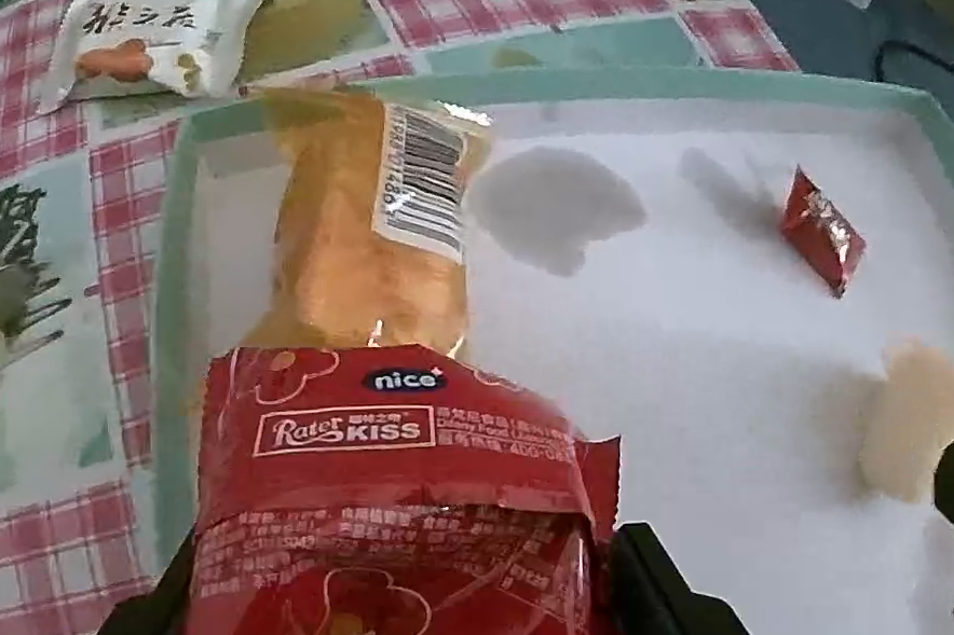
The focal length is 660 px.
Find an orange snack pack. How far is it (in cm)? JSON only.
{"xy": [371, 225], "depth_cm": 14.4}
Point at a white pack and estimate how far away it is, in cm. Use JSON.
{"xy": [155, 39], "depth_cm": 21.0}
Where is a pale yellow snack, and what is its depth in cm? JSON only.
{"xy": [923, 423], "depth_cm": 14.5}
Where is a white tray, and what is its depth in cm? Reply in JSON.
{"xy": [745, 96], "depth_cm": 20.5}
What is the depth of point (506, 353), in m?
0.183
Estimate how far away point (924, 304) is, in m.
0.193
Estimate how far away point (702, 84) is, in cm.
20.0
